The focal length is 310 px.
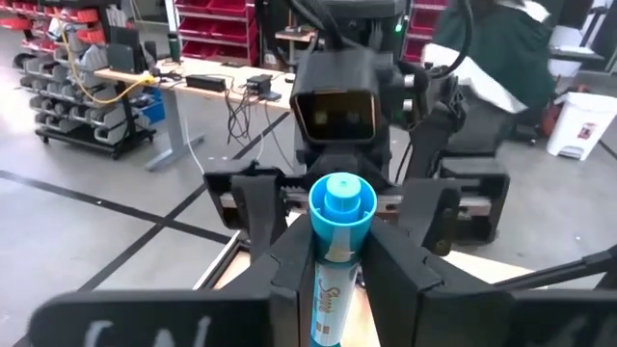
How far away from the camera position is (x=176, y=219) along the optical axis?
7.130 feet

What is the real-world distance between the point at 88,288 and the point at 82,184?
1.128 meters

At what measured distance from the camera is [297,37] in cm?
436.5

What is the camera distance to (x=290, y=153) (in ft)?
9.931

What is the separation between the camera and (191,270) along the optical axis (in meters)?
1.807

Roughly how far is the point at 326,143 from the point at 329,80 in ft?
0.134

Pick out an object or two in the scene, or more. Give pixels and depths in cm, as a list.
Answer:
- light blue marker (339, 217): 8.5 cm

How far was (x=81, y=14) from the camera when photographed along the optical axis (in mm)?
2258

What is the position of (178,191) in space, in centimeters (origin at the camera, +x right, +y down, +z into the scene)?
(-104.1, 11.7, 245.2)

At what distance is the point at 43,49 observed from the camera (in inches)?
97.44

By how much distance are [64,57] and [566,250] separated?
3947 millimetres

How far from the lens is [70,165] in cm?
266.2

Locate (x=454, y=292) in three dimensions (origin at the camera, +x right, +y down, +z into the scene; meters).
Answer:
(0.026, 0.021, 0.056)

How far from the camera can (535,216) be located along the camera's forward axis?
2409 millimetres

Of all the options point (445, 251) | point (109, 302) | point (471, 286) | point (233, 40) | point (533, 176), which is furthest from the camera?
point (233, 40)

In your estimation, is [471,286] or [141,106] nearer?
[471,286]

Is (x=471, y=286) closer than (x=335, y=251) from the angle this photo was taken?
Yes

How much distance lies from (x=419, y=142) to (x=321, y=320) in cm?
48.9
